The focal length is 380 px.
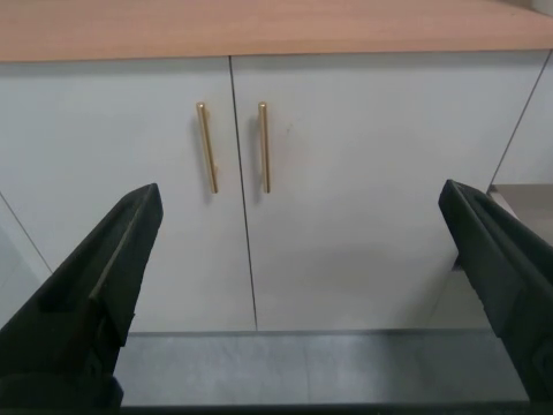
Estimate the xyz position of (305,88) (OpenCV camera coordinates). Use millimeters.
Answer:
(33, -130, 412)

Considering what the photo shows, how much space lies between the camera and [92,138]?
0.458 m

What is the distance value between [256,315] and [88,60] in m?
0.529

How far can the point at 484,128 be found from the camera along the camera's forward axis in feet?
1.463

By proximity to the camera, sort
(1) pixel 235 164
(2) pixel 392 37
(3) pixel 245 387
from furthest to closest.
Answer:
(3) pixel 245 387, (1) pixel 235 164, (2) pixel 392 37

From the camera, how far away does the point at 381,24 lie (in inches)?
15.33

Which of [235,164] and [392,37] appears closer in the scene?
[392,37]

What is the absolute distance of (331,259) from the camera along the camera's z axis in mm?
596

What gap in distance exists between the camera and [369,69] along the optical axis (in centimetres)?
39.9

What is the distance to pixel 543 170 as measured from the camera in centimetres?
48.8

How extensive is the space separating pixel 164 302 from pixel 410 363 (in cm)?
56.2

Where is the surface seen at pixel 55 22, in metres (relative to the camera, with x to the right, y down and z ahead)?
(-0.239, -0.201, 0.405)

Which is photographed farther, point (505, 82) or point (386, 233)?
point (386, 233)

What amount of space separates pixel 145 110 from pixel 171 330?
53.0 cm

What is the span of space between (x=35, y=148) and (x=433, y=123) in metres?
0.491

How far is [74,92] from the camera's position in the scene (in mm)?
421

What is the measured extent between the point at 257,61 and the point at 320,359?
0.686m

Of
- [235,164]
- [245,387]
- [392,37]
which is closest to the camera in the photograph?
[392,37]

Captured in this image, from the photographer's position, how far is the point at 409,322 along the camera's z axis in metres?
0.745

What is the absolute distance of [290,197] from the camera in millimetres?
512

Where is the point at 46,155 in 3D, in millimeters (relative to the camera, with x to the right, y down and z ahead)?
(-293, -67, 475)

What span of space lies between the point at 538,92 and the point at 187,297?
2.000 ft

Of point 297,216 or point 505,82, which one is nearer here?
point 505,82
